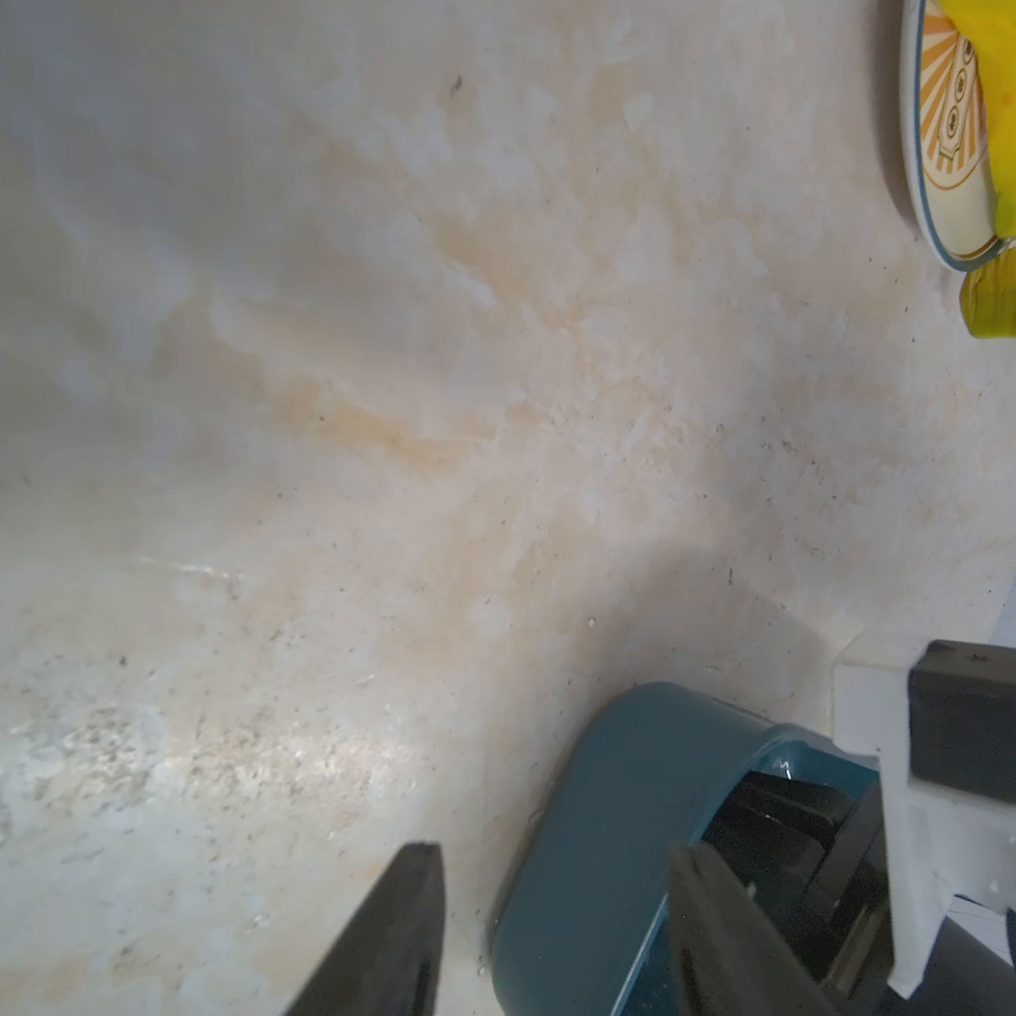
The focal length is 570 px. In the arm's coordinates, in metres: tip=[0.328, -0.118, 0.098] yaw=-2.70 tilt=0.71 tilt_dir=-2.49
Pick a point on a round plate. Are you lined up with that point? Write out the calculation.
Round plate: at (941, 96)
Spot straight below the gripper: (339, 644)
Error right in the picture ≈ 0.294 m
Error up in the picture ≈ 0.168 m
Picture right, in the arm's axes = (cos(yaw), sin(yaw)) = (cos(-2.70), sin(-2.70)) = (-0.904, -0.427)
Picture up, in the arm's axes = (-sin(yaw), cos(yaw)) = (0.427, -0.904)
Move = error right × picture right + error up × picture up = 0.294 × (-0.904, -0.427) + 0.168 × (0.427, -0.904) = (-0.194, -0.277) m
New position = tip + move = (0.328, -0.118) + (-0.194, -0.277) = (0.134, -0.395) m
Length of the move = √((-0.194)² + (-0.277)²) = 0.338 m
Lined up (within 0.02 m)? 0.338 ≥ 0.02, so no
